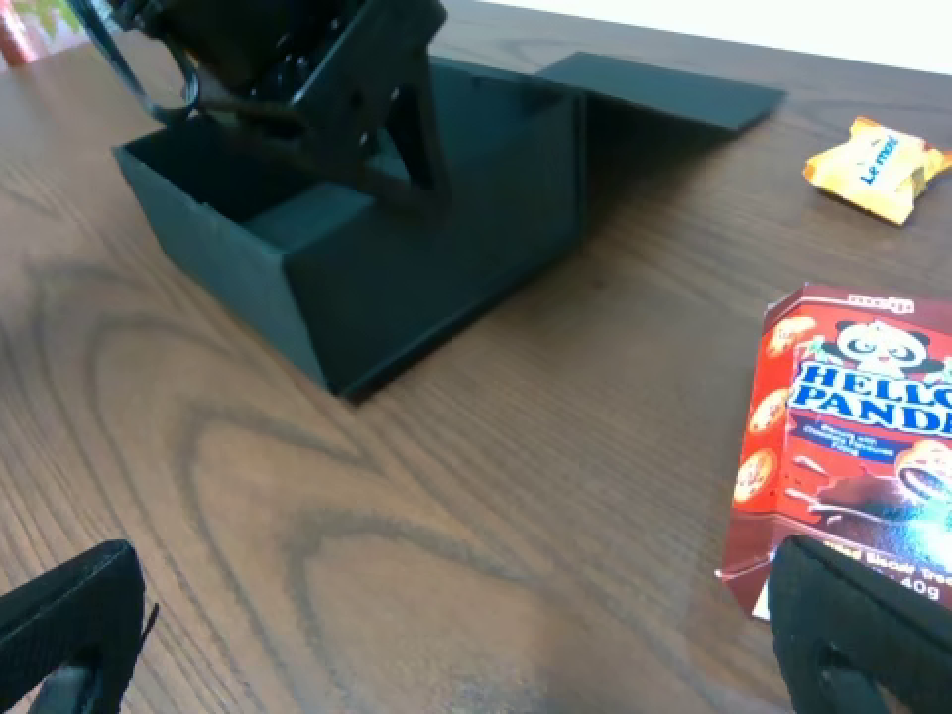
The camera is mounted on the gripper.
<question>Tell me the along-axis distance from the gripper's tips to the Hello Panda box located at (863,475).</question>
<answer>Approximately 10 centimeters.</answer>
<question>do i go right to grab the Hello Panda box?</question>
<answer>yes</answer>
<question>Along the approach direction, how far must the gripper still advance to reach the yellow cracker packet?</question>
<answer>Close to 31 centimeters.</answer>
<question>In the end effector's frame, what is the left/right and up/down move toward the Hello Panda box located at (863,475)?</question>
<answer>Move the gripper 13 centimeters to the right and 5 centimeters down.</answer>
